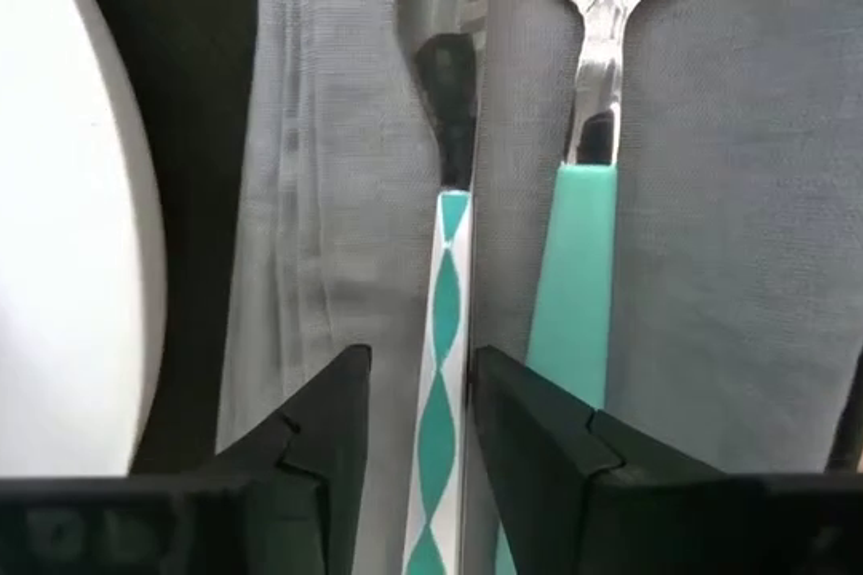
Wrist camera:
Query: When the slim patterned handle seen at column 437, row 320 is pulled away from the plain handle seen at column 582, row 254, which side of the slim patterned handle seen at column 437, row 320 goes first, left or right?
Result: Left.
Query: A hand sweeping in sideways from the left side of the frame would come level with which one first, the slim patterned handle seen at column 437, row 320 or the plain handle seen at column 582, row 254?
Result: The slim patterned handle.
